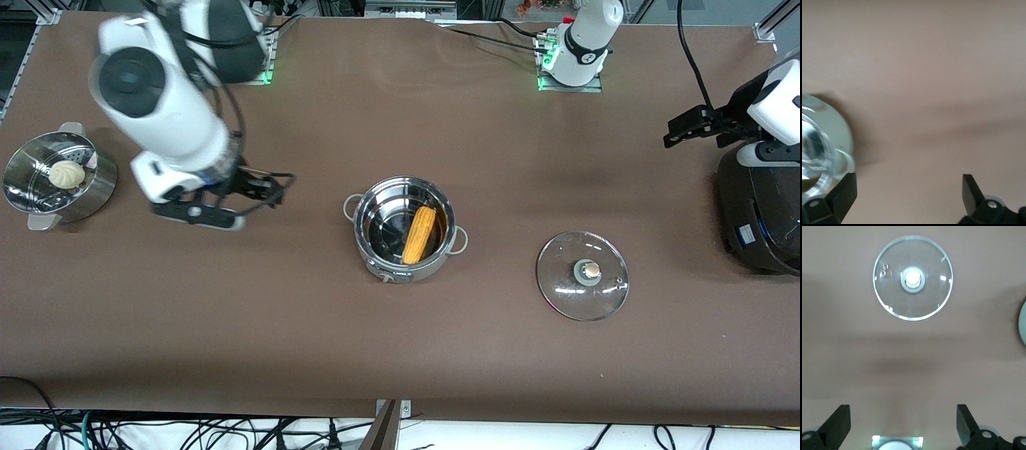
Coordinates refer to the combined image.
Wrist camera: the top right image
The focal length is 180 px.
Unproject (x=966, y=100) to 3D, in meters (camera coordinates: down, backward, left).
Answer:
(-0.034, -0.507, -0.151)

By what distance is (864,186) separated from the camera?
551mm

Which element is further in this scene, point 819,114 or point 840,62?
point 840,62

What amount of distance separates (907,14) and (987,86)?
0.291m

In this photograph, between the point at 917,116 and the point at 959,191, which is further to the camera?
the point at 959,191

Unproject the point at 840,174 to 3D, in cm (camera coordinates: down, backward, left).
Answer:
(14.3, -42.1, 17.0)

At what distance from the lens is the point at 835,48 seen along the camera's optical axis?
487mm

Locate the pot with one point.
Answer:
(819, 140)

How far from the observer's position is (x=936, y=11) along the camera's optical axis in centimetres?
47.0

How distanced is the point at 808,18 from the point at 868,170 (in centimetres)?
44.0

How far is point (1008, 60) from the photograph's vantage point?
0.489 m

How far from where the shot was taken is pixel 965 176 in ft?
0.464

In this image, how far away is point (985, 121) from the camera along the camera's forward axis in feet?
1.697

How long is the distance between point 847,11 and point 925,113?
33.6cm

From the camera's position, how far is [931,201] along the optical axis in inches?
22.06

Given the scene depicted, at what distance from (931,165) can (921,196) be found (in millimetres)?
106

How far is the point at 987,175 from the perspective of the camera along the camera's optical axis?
546 millimetres

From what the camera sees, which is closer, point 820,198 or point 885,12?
point 820,198
